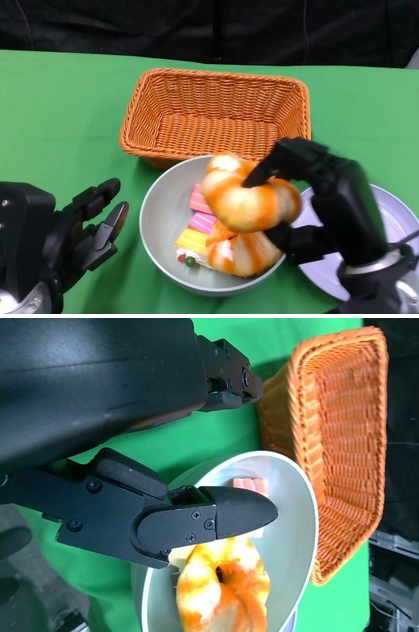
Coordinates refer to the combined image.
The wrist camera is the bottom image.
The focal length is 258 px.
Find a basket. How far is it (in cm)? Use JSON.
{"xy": [340, 436], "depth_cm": 38.2}
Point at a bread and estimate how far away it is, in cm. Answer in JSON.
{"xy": [222, 596], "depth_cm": 21.4}
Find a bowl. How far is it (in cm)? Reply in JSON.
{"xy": [297, 515], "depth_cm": 26.7}
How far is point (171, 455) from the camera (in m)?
0.262
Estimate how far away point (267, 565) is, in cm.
29.1
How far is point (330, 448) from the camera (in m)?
0.393
